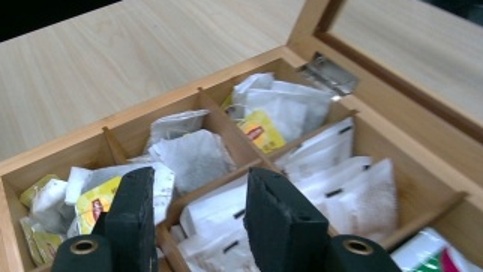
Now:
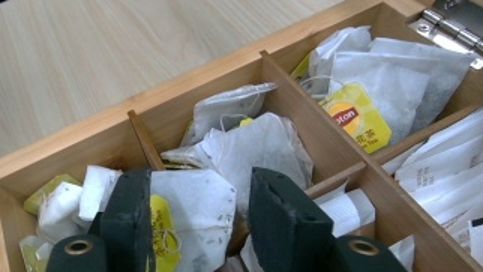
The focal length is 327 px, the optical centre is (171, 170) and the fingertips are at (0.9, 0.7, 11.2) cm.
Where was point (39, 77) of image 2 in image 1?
[26, 106]
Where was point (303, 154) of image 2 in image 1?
[228, 158]
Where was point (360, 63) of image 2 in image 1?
[263, 97]
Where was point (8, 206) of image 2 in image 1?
[10, 195]
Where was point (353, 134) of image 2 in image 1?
[261, 145]
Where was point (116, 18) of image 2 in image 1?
[92, 61]
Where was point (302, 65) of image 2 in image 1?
[229, 97]
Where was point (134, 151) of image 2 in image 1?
[106, 157]
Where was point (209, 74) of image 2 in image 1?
[162, 102]
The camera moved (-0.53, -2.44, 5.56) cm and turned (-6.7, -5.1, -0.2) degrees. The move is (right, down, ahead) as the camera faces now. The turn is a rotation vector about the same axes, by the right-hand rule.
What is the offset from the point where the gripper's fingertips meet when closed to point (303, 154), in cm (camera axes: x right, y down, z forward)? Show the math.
In image 1: (228, 158)
Lens distortion: small
Without the rotation = (228, 158) rotated by (6.7, 5.1, 0.2) degrees = (260, 119)
Parallax in x = 260 - 303 = -43 px
Pixels from centre = 260 - 171 = 89 px
Depth = (focal length * move right - pixels from centre * move ahead) / parallax = (327 * (-0.53) - 89 * 5.56) / (-43) = (-173.31 - 494.84) / (-43) = -668.15 / (-43) = 15.5 cm
Right of the camera = (x - centre x) * depth / focal length = (303 - 171) * 15.5 / 327 = 6.3 cm
Down from the camera = (y - centre y) * depth / focal length = (154 - 170) * 15.5 / 327 = -0.8 cm
Offset = (right, down, depth) - fingertips = (6.3, -0.8, 15.5) - (0.9, 0.7, 11.2) = (5.4, -1.5, 4.3) cm
Would closing now pinch that exact spot? no
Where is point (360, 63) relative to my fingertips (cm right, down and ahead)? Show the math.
In image 1: (263, 97)
Lens distortion: small
Without the rotation = (263, 97) rotated by (6.7, 5.1, 0.2) degrees = (300, 53)
Parallax in x = 300 - 360 = -60 px
Pixels from centre = 300 - 171 = 129 px
Depth = (focal length * move right - pixels from centre * move ahead) / parallax = (327 * (-0.53) - 129 * 5.56) / (-60) = (-173.31 - 717.24) / (-60) = -890.55 / (-60) = 14.8 cm
Right of the camera = (x - centre x) * depth / focal length = (360 - 171) * 14.8 / 327 = 8.6 cm
Down from the camera = (y - centre y) * depth / focal length = (63 - 170) * 14.8 / 327 = -4.8 cm
Offset = (right, down, depth) - fingertips = (8.6, -4.8, 14.8) - (0.9, 0.7, 11.2) = (7.7, -5.5, 3.6) cm
Would closing now pinch that exact spot? no
